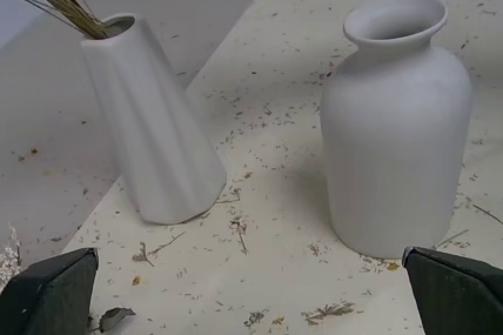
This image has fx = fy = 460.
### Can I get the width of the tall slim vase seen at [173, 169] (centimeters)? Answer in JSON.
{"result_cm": 5.6}

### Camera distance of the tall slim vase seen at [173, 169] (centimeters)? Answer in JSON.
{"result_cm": 31.6}

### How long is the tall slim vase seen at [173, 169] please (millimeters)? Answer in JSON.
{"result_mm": 134}

